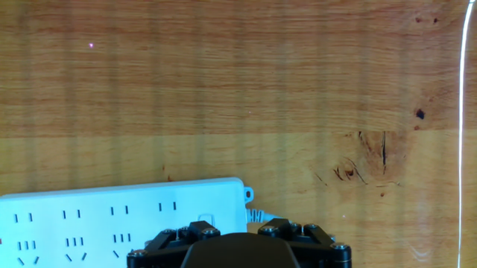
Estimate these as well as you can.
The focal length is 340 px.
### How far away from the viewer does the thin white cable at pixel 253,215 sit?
0.321 m, roughly.

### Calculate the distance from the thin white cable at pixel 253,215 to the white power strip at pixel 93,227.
roughly 0.144 m

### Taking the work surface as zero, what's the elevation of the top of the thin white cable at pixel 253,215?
It reaches 0.016 m.

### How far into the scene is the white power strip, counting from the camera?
The depth is 0.302 m.

